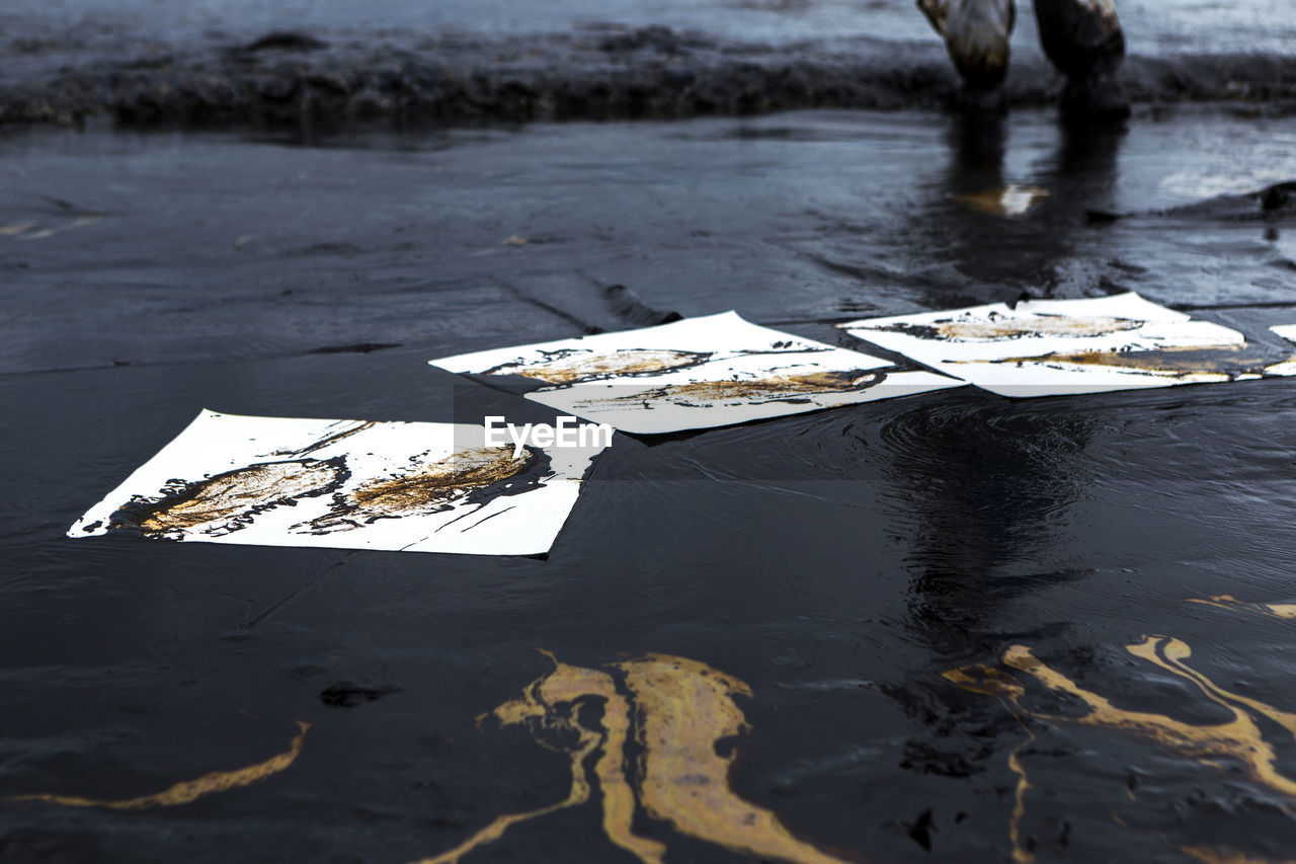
Calculate the distance from the oil-soaked paper located at (694, 374) to the spot at pixel (392, 490). Use cm. Answer: About 38.0 centimetres, straight-line.
For this image, is the camera closer to the spot at pixel (901, 537) or not, when compared with the oil-soaked paper located at (694, 374)? Yes or no? Answer: yes
From the camera, how far is the spot at pixel (392, 490) (cm)? Answer: It's roughly 124.1 centimetres from the lens.
How far is the spot at pixel (901, 537) located from the spot at pixel (1011, 631) (cm)? Answer: About 14.0 centimetres apart.
Range to the spot at pixel (1011, 631) (cm)? Answer: Looks like 106.0 centimetres.
How far from the camera would you say the spot at pixel (1003, 554) is (cm)? Answer: 114.9 centimetres.
